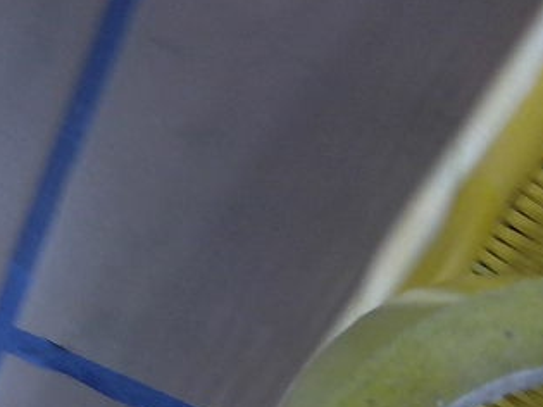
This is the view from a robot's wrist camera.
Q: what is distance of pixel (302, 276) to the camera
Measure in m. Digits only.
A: 0.287
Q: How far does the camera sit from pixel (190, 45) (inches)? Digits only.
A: 11.1
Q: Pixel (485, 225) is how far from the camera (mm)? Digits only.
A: 264
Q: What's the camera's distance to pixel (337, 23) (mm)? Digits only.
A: 282
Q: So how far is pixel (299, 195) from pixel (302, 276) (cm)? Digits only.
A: 2.9
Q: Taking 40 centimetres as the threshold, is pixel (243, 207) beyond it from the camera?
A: no
